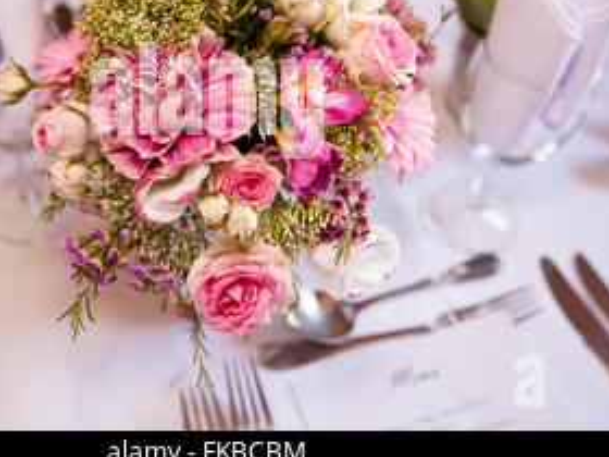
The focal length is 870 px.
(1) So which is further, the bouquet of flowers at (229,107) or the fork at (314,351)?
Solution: The fork
